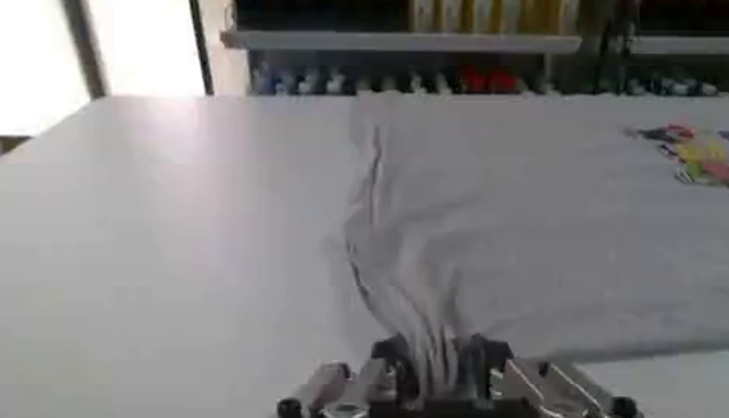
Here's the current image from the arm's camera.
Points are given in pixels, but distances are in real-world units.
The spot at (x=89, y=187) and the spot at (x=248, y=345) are 0.223 m apart.
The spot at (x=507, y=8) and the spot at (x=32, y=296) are 1.222 m apart.
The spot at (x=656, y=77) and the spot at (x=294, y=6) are 1.020 m apart.
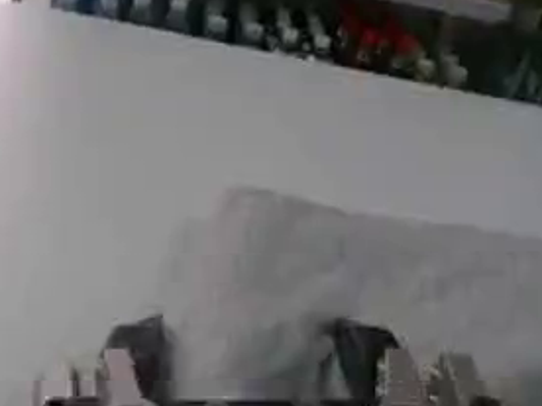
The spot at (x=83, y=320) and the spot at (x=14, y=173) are 0.099 m apart.
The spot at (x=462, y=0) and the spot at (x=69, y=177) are 1.121 m apart.
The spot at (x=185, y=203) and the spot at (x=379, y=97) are 0.232 m apart.
